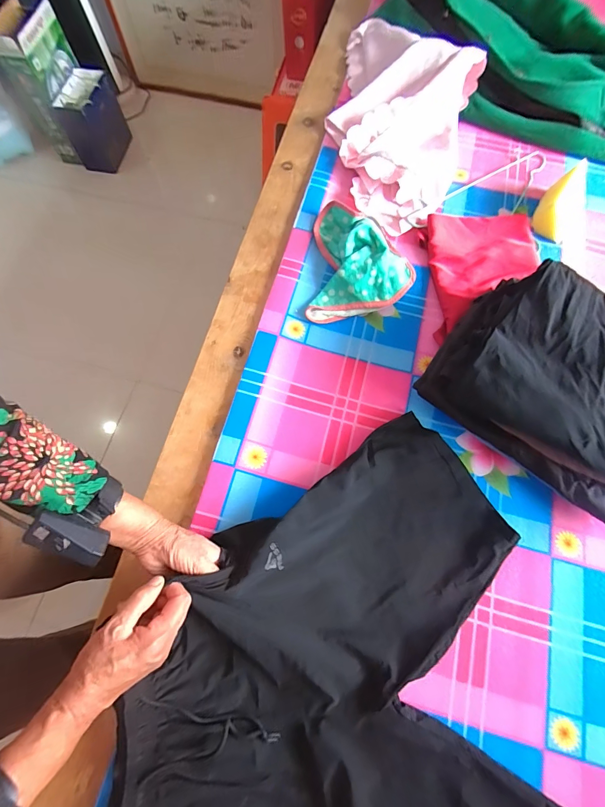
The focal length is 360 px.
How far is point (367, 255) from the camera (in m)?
0.642
